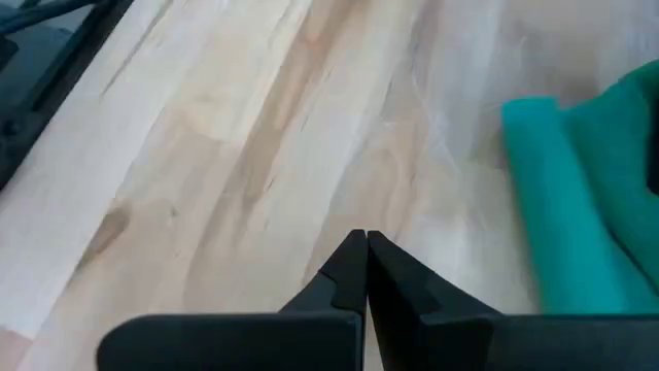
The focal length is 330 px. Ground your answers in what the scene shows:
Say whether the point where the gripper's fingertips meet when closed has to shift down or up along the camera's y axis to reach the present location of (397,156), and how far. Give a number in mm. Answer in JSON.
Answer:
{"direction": "up", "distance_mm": 30}

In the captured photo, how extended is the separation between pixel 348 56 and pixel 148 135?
96 mm

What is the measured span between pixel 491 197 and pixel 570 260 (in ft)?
0.104

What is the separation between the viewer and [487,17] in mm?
152

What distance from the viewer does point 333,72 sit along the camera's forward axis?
149mm

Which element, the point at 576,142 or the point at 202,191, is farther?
the point at 202,191

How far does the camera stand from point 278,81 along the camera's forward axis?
15.0cm

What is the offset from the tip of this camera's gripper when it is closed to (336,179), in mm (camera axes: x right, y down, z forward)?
(-10, -21, 22)

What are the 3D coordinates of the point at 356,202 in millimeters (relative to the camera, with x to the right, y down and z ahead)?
(8, 6, 127)

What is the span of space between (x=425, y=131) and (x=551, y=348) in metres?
0.107

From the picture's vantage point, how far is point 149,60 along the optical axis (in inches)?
6.38

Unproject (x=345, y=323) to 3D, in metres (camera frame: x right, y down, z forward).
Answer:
(0.001, 0.014, 0.035)

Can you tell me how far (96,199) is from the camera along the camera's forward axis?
13.8cm

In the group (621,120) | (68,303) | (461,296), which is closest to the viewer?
(461,296)

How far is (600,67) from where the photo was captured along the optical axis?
137mm

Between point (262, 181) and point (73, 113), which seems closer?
point (262, 181)

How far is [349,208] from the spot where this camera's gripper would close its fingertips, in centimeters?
2.1

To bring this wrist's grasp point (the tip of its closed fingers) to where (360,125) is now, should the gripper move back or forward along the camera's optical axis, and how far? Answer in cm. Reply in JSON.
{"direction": "forward", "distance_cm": 2.9}

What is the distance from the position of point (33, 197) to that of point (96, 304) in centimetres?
5.9

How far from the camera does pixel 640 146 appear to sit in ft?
0.328

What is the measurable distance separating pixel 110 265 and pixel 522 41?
0.638 ft

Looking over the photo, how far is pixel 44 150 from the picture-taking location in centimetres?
14.9

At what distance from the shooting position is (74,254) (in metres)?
0.130

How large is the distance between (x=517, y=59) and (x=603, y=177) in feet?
0.208

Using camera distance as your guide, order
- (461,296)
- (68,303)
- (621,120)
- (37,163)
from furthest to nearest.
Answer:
(37,163) > (68,303) > (621,120) > (461,296)

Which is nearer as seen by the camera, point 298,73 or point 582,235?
point 582,235

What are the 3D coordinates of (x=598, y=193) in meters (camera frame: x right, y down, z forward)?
(0.086, 0.002, 0.108)
